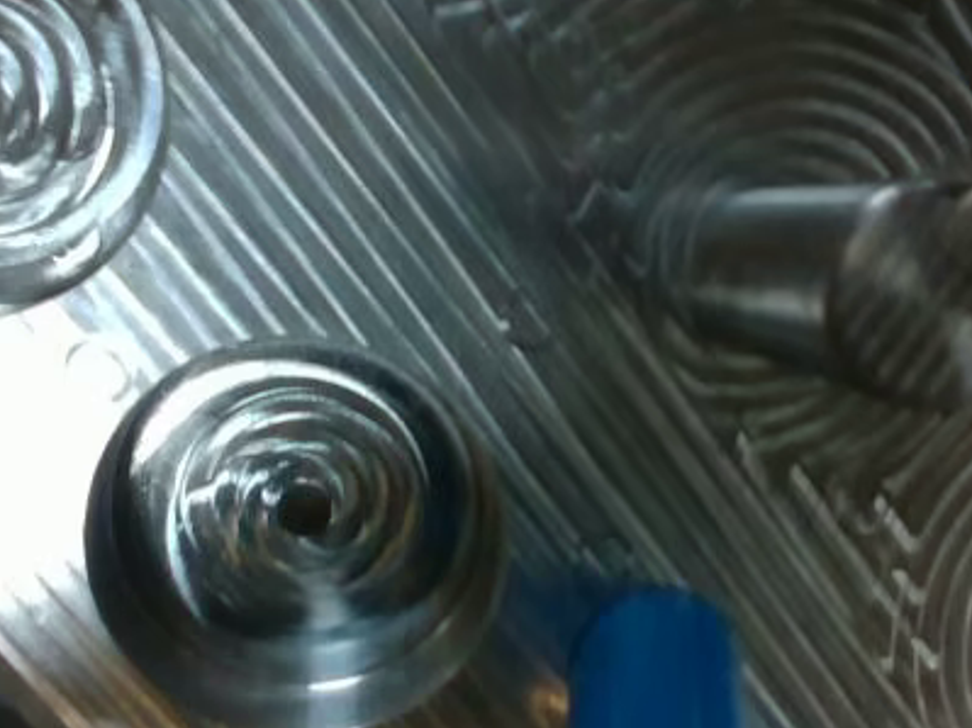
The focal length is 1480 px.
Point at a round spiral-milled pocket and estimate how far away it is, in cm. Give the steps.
Pixel: (298, 546)
Endpoints: (88, 540), (503, 540)
Size in pixels = 503 - 88 = 415 px
Physical size ≈ 4.0 cm
Distance from the camera = focal length * physical size / size in pixels = 1480 * 4.0 / 415 = 14.3 cm
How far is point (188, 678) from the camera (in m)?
0.150
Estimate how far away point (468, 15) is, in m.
0.140
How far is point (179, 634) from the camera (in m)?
0.149
